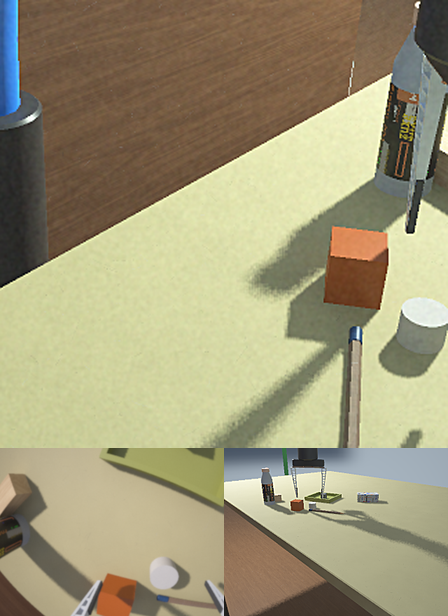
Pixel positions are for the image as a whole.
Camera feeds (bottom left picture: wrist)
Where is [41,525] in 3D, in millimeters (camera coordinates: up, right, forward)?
(9, -94, 183)

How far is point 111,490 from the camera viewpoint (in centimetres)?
15.1

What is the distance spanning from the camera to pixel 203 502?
0.131m

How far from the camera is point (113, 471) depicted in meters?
0.145

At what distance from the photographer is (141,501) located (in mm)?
147

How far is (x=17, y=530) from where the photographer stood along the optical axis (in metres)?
0.167

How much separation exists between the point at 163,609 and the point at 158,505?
0.141 meters

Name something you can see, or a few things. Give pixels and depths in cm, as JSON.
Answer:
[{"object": "cube", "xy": [116, 597], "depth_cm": 14.1}, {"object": "pencil", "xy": [187, 602], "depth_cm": 15.8}, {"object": "cylinder", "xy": [163, 573], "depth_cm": 13.9}, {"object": "tray", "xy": [178, 458], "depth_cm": 12.4}]

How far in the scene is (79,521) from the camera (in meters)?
0.168

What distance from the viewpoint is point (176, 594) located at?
16.5 centimetres

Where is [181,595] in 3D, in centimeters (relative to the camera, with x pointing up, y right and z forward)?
(-8.2, 8.7, 16.4)

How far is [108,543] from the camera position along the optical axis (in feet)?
0.549
